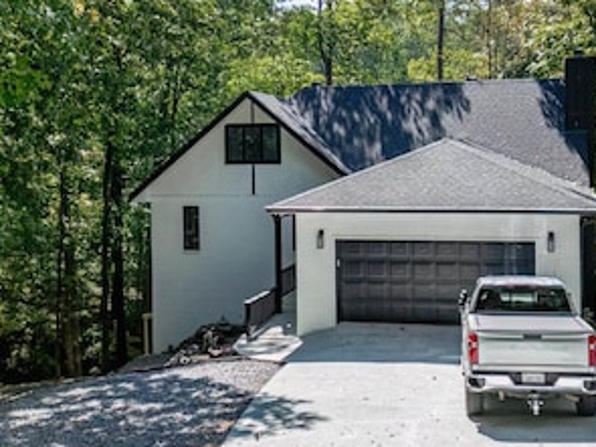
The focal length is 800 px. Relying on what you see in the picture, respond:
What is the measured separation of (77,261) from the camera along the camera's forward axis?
2486 centimetres

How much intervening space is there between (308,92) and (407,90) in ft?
9.74

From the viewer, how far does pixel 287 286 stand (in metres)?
20.8

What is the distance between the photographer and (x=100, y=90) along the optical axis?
20.8 m

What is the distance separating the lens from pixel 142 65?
871 inches

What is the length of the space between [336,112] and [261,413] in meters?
13.3

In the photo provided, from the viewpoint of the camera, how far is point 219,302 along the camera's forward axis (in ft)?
72.7

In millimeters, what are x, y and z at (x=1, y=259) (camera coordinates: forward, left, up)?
(20601, 7417, -891)

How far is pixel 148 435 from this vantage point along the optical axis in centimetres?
1101

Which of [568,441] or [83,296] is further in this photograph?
[83,296]

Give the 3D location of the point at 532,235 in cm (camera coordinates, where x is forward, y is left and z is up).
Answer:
(1590, -470, -24)

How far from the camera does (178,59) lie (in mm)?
23742

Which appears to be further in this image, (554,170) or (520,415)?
(554,170)

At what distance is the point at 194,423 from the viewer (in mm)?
11388

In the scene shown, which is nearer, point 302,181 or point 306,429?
point 306,429

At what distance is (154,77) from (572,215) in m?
12.9

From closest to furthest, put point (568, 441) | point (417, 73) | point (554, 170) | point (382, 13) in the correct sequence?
point (568, 441) → point (554, 170) → point (382, 13) → point (417, 73)

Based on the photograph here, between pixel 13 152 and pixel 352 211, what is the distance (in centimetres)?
734

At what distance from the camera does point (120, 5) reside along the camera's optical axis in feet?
56.6

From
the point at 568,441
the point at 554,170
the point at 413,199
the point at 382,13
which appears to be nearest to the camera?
the point at 568,441

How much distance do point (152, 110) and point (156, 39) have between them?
5573mm

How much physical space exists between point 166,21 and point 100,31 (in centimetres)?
540

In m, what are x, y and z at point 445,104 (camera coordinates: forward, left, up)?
(22.62, -4.22, 3.41)
